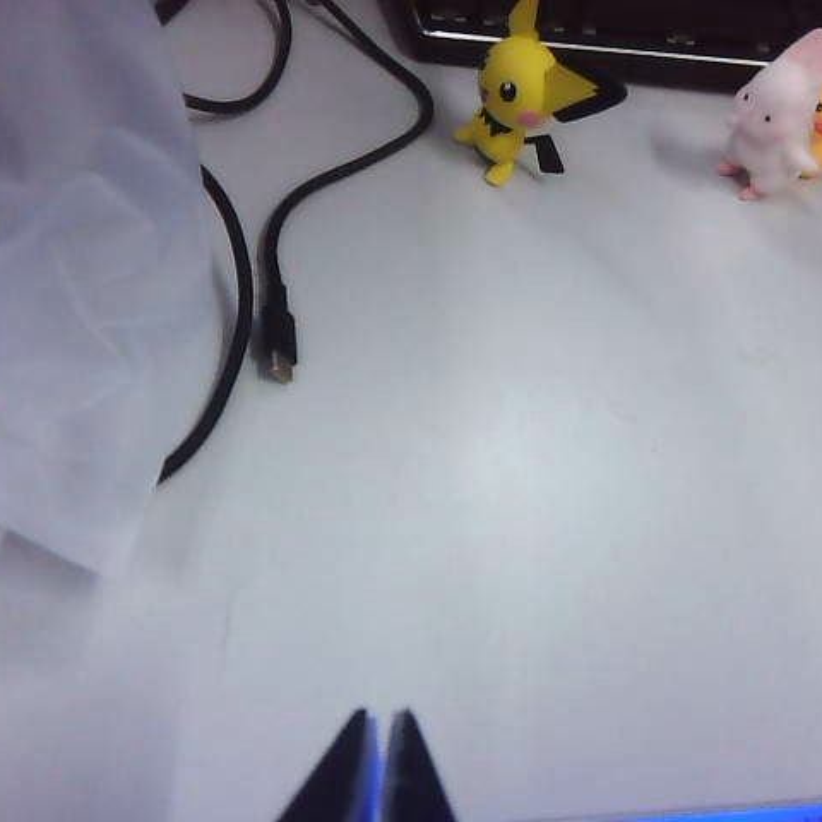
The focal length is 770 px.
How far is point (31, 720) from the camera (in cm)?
16.0
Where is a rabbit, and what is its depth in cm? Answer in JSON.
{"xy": [771, 119], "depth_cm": 32.0}
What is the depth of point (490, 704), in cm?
18.7
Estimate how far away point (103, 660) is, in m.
0.170
